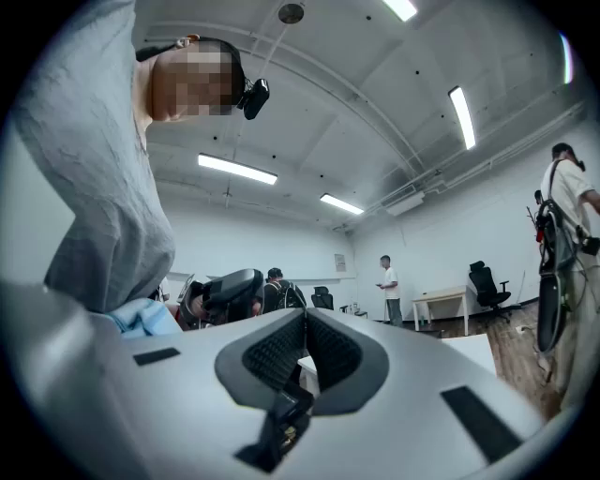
Tell me the distance from the viewpoint to the spot at x=376, y=224. No need to be exact. roughly 410 centimetres
i need the depth for the spot at x=228, y=155
No need to be exact. roughly 217 centimetres
Let me know the depth of the spot at x=205, y=212. No need to be exact. roughly 275 centimetres
depth from camera for the spot at x=321, y=111
No need to be exact. roughly 167 centimetres
Give me the range from the camera to the spot at x=400, y=140. No need to be exact. roughly 202 centimetres
I'd like the distance from the camera to the spot at x=428, y=199. No need to be exact. roughly 276 centimetres
From where this photo was taken, how far away is the spot at x=407, y=262? No need to be exact. roughly 314 centimetres
